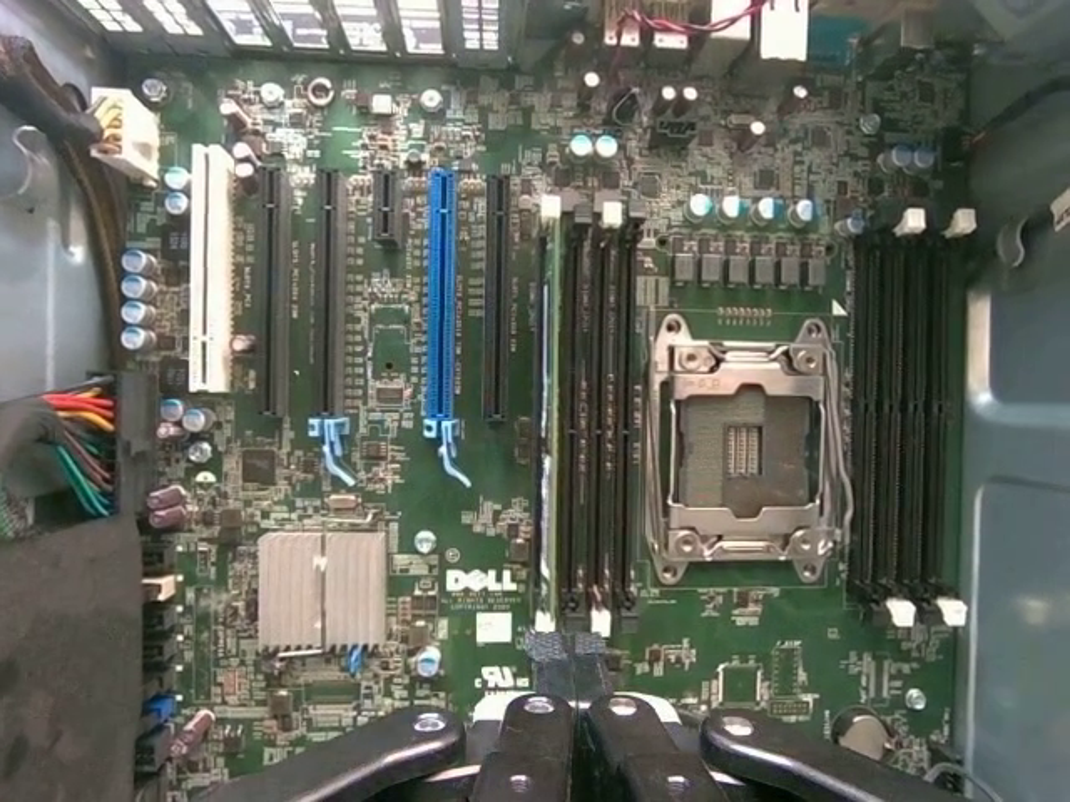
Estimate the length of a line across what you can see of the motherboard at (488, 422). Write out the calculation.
True size ≈ 30.5 cm
Opposite edges: (158, 429), (957, 413)
Size in the image = sqrt((957 - 158)^2 + (429 - 413)^2) = 799 px
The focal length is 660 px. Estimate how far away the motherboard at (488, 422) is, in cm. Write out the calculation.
Depth = focal length * true size / size in the image = 660 * 30.5 / 799 = 25.2 cm
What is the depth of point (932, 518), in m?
0.258
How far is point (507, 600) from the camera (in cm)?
25.2
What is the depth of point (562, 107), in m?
0.252
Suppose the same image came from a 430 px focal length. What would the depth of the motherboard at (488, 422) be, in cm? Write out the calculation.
Depth = focal length * true size / size in the image = 430 * 30.5 / 799 = 16.4 cm
